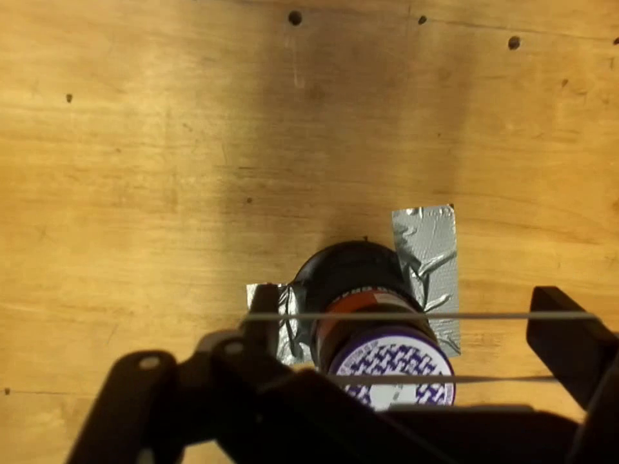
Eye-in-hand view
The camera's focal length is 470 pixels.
more distant: the surface at (209, 62) or the whole lid @ (391, 361) = The surface at (209, 62)
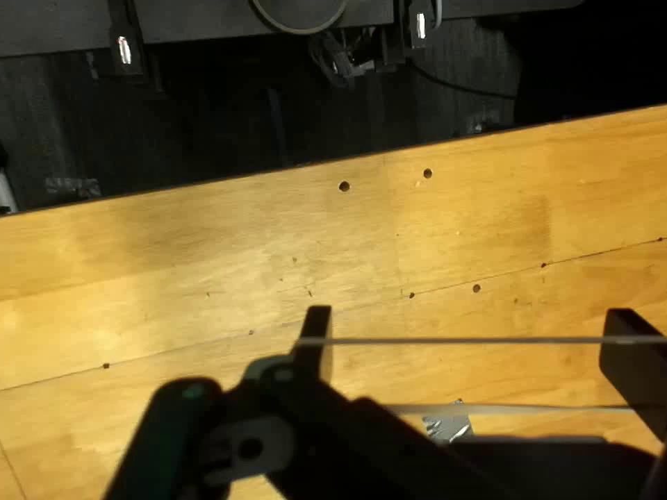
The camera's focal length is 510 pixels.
more distant: the surface at (463, 42) or the surface at (580, 201) = The surface at (463, 42)
